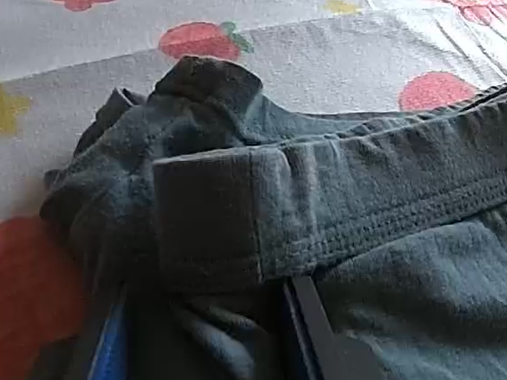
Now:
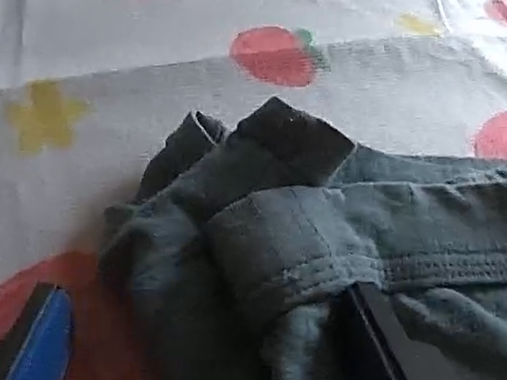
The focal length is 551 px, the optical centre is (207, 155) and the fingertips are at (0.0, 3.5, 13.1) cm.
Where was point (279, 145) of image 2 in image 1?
[192, 91]
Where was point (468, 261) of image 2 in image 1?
[395, 216]
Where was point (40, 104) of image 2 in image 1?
out of view
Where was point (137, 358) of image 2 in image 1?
[77, 295]
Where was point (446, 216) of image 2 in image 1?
[367, 173]
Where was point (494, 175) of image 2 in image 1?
[413, 121]
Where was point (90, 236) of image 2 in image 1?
[33, 202]
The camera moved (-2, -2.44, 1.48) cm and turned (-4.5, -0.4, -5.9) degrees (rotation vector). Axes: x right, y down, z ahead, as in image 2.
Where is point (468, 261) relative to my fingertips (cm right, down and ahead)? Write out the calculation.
Match in image 1: (395, 216)
Lens distortion: too large to triangulate
Depth: about 12.6 cm
Right of the camera: about 6.6 cm
Down from the camera: about 2.7 cm
Offset = (right, down, depth) - fingertips = (6.6, 2.7, 12.6) - (0.0, 3.5, 13.1) = (6.6, -0.8, -0.5) cm
Is that point where the fingertips would close? no
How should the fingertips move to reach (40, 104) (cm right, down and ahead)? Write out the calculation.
Match in image 1: out of view, so can't triangulate
Depth: about 16.6 cm
Right of the camera: about -5.2 cm
Down from the camera: about -1.6 cm
Offset = (right, down, depth) - fingertips = (-5.2, -1.6, 16.6) - (0.0, 3.5, 13.1) = (-5.2, -5.1, 3.5) cm
Is that point where the fingertips would close? no
